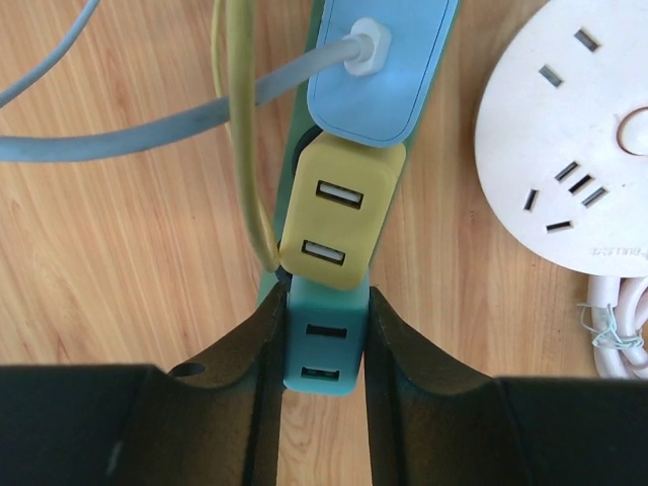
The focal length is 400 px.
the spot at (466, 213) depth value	174 mm.
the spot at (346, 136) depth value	96 mm.
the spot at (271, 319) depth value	110 mm.
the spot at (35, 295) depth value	289 mm.
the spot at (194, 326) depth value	251 mm.
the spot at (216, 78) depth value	184 mm.
